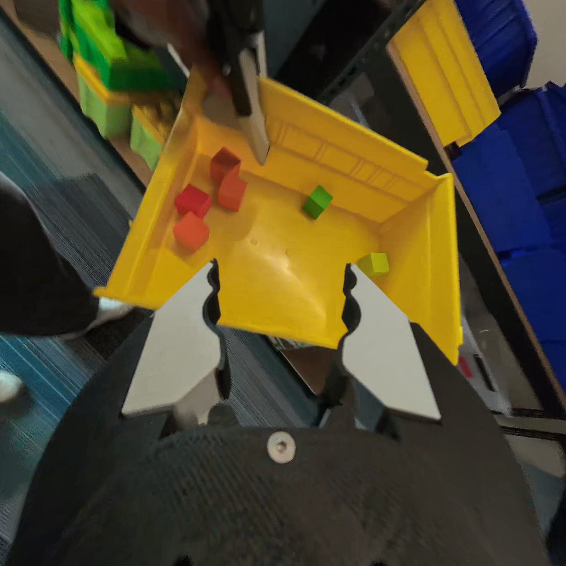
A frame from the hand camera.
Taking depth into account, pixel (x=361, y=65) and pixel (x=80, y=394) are 74.1 centimeters apart.
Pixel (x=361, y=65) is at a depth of 53.6 centimeters.
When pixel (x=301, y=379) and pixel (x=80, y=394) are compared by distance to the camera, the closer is pixel (x=80, y=394).
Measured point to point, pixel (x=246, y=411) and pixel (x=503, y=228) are 129.3 centimeters apart.
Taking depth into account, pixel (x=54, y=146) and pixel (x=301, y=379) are 174.9 centimeters apart.
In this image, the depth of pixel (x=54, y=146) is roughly 104.3 centimeters.
